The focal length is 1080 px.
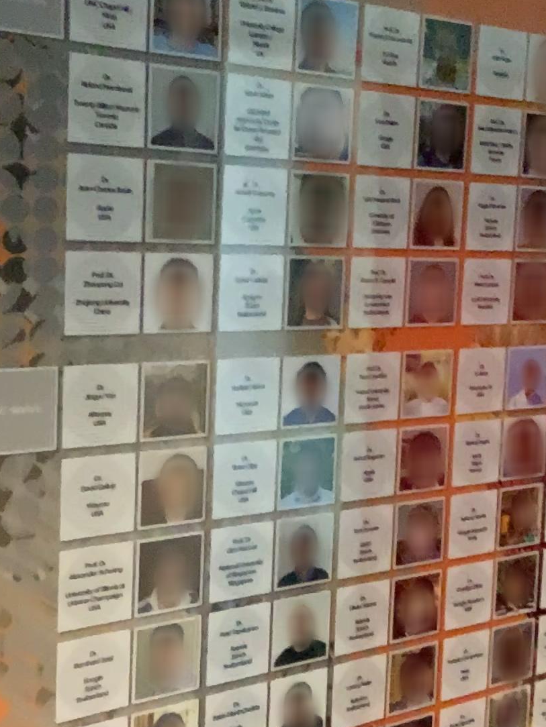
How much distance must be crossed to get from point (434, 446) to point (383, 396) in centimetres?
9

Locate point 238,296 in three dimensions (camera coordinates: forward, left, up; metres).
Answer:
(0.98, 0.03, 0.06)

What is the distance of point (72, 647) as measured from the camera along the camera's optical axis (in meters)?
0.93

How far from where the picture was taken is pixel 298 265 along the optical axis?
1.02 m

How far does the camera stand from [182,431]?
3.18 ft

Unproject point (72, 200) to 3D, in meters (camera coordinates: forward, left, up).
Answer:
(0.88, 0.17, 0.13)

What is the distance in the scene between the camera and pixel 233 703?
40.9 inches

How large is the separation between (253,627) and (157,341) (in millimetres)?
302

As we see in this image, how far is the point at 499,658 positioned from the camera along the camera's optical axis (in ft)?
4.11

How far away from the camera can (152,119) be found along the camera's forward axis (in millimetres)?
913

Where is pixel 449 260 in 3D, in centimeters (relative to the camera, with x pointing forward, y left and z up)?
(113, -18, 11)

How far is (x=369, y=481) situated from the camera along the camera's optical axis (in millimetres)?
1106

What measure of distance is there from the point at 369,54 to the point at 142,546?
1.68 feet

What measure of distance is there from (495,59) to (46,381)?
590 mm

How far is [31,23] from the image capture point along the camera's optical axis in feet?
2.75

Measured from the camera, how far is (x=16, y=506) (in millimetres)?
884
